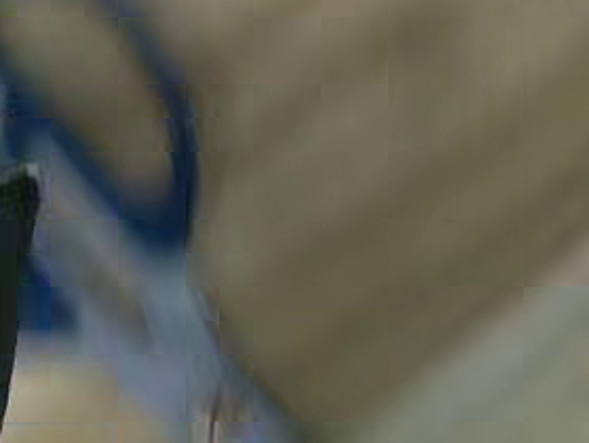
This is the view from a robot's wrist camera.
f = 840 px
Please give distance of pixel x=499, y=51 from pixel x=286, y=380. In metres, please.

It's about 0.092 m.

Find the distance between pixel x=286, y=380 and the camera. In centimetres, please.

The camera is 18.3 cm from pixel x=286, y=380.

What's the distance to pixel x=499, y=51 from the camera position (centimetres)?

Looks like 19.9 cm.

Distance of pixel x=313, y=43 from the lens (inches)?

Depth: 7.6 in.

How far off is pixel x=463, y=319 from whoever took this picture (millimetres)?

Somewhere near 190 mm.

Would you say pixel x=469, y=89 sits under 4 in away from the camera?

no

